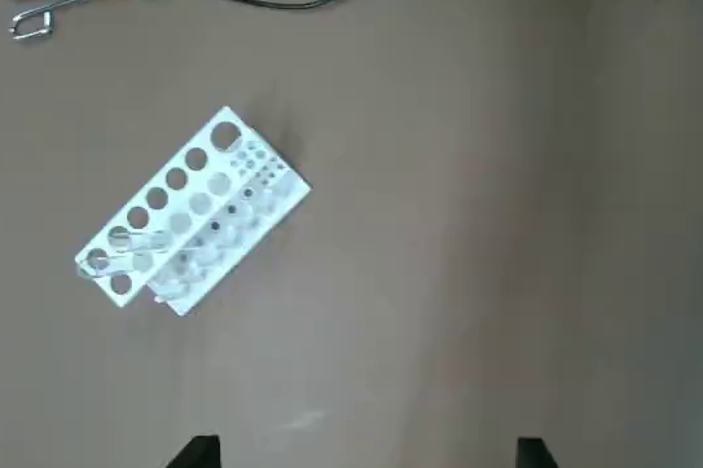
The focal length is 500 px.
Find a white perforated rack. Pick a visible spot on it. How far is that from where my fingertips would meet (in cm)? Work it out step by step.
Where the fingertips would meet: pixel (371, 445), depth ≈ 15.6 cm
White perforated rack: pixel (224, 190), depth ≈ 49.6 cm
Ahead = object depth − fingertip depth = 49.6 − 15.6 = 34.0 cm
Right of the fingertips ≈ -16.4 cm
Down from the fingertips ≈ -14.2 cm
Distance = √(ahead² + right² + down²) = √(34.0² + (-16.4)² + (-14.2)²) = 40.3 cm
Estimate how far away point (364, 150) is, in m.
0.590
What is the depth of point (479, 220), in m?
0.594
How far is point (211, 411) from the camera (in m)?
0.613
